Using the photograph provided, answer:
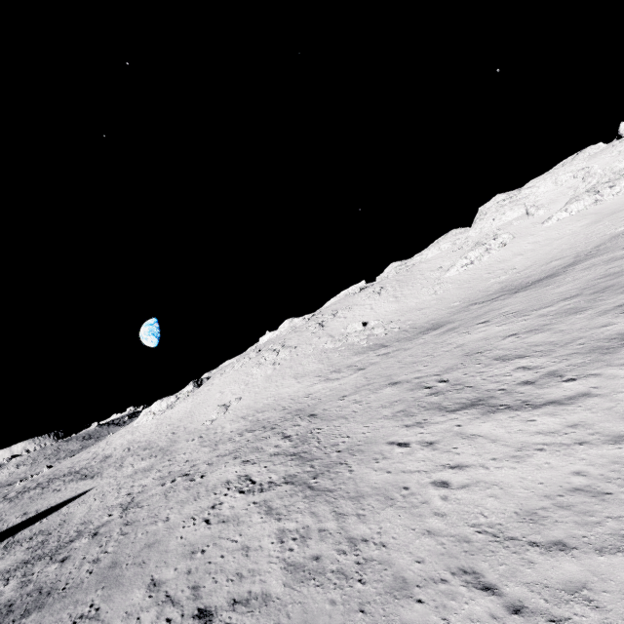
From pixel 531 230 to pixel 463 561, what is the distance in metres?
54.2

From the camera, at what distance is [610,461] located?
30.1ft

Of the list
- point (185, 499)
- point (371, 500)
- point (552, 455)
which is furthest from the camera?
point (185, 499)

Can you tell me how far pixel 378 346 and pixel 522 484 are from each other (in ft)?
87.7

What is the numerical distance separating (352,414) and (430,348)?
33.0 ft

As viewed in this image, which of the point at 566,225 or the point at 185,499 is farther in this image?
the point at 566,225

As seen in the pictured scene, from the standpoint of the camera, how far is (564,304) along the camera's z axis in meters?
21.2

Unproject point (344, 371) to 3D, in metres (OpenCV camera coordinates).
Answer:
(3.42, 6.28, 32.66)

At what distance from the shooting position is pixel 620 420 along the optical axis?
1045cm

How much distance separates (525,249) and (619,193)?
13.4m

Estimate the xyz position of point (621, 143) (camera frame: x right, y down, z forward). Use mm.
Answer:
(52183, -28351, 52594)

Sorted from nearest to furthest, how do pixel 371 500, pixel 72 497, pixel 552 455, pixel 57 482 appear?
pixel 552 455, pixel 371 500, pixel 72 497, pixel 57 482

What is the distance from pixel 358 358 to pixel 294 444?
17.3 metres

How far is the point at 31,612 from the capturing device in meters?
13.5

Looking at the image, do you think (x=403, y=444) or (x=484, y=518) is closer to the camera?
(x=484, y=518)

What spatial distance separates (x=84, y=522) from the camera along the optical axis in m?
24.1

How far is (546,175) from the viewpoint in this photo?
6259 cm

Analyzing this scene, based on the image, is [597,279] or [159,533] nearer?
[159,533]

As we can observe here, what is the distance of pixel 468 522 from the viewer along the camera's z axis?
30.7 ft

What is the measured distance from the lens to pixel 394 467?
1334cm

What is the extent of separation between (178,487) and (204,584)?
12105mm

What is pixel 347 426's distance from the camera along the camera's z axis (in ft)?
62.1

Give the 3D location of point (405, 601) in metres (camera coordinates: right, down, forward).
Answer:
(2.35, 7.28, 7.86)
